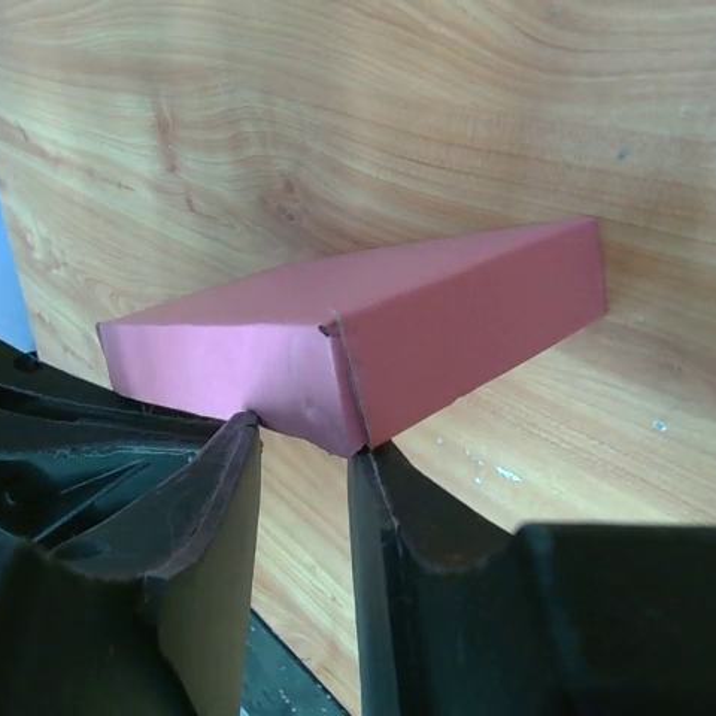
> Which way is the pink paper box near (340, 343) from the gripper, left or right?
Right, as far as I can tell.
